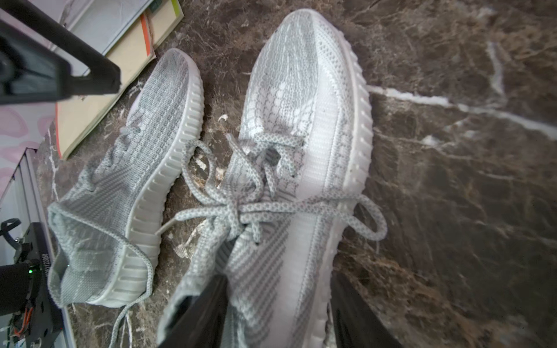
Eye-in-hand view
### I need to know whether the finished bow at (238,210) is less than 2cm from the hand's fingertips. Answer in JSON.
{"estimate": false}

